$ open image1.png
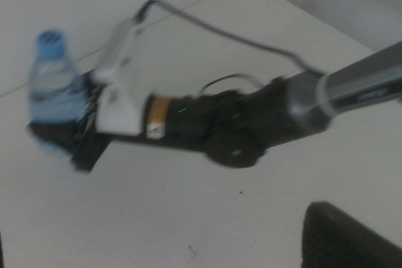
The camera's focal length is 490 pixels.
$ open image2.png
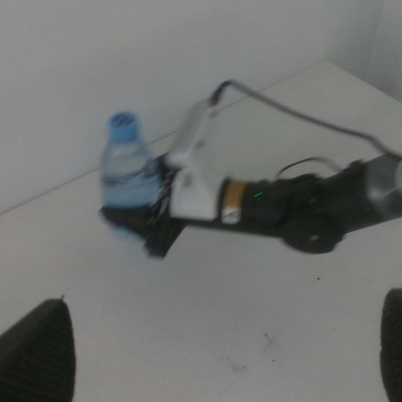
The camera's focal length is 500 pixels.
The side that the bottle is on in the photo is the left.
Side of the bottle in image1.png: left.
